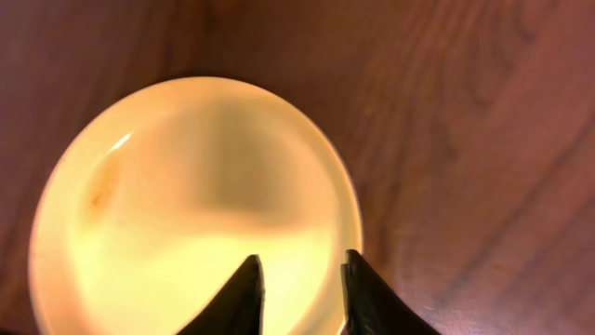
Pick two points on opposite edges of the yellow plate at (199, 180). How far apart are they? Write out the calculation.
Physical size ≈ 19.4 cm
Edges: (38, 206), (357, 206)
Apparent size = 357 − 38 = 319 px
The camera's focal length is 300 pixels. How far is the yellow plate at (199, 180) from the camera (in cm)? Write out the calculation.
Depth = focal length × physical size / apparent size = 300 × 19.4 / 319 = 18.2 cm
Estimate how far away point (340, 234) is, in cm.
17.6
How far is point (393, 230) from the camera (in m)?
0.18
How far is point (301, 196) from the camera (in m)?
0.18
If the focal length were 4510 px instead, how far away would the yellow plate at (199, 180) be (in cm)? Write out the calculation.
Depth = focal length × physical size / apparent size = 4510 × 19.4 / 319 = 274.3 cm
